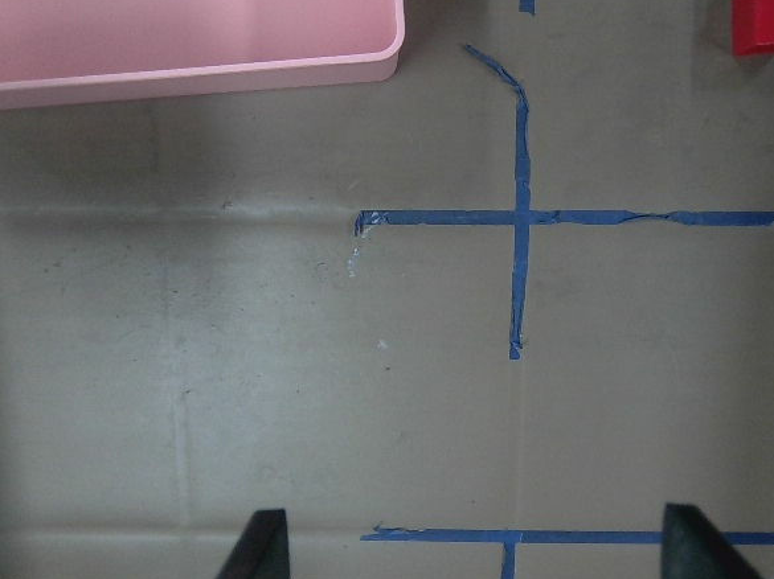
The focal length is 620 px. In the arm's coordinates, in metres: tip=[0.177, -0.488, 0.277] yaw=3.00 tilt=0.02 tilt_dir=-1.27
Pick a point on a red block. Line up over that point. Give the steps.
Red block: at (769, 13)
Where the gripper would land: (447, 342)
Gap right in the image ~ 0.203 m
Gap up in the image ~ 0.208 m
Image right, in the arm's axes = (cos(yaw), sin(yaw)) = (cos(3.00), sin(3.00)) = (-0.990, 0.141)
Image up, in the arm's axes = (-sin(yaw), cos(yaw)) = (-0.141, -0.990)
Move = gap right * image right + gap up * image up = 0.203 * (-0.990, 0.141) + 0.208 * (-0.141, -0.990) = (-0.230, -0.177) m
Goal = tip + move = (0.177, -0.488) + (-0.230, -0.177) = (-0.053, -0.665) m
Length of the move = sqrt((-0.230)**2 + (-0.177)**2) = 0.290 m
Already lined up (within 0.02 m)? 0.290 >= 0.02, so no
